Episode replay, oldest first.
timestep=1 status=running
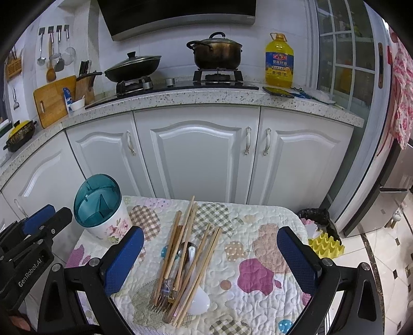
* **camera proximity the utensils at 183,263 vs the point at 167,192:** the utensils at 183,263
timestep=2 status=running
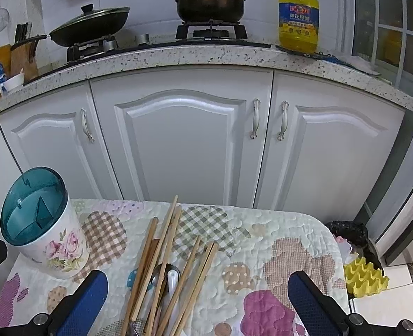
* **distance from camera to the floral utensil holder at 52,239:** 20.6 cm
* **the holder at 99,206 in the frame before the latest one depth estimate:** 30.3 cm
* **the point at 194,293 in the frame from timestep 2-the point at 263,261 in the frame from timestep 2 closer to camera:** the point at 194,293 in the frame from timestep 2
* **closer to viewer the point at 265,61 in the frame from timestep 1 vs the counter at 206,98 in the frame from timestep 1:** the counter at 206,98 in the frame from timestep 1
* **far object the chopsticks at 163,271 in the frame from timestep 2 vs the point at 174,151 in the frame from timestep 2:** the point at 174,151 in the frame from timestep 2
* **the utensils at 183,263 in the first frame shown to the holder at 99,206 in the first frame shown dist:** 22.8 cm
